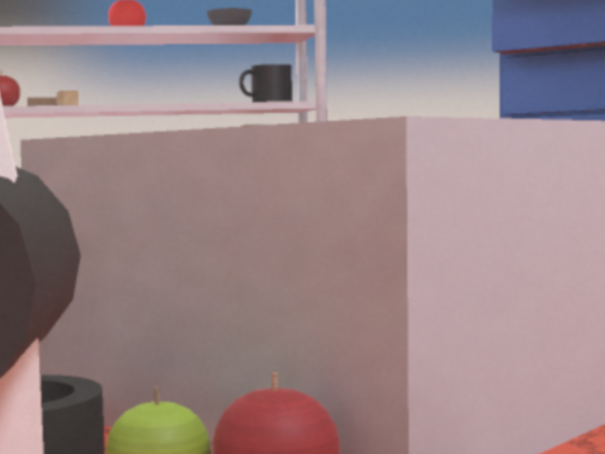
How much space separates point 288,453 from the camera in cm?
52.3

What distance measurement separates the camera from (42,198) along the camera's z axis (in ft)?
1.023

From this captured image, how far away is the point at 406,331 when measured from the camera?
54.2 centimetres

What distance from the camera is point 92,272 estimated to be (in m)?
0.730

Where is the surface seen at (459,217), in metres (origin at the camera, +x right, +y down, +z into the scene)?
(0.091, -0.005, 0.576)

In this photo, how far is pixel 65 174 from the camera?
0.745 metres

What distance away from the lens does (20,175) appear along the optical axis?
30.9 cm

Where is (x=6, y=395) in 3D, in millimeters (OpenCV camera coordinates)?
(-87, 50, 282)

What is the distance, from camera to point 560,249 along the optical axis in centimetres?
66.9

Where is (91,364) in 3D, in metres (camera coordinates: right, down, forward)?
(-0.162, 0.105, 0.739)

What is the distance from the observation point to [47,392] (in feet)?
2.209

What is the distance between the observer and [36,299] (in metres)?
0.265
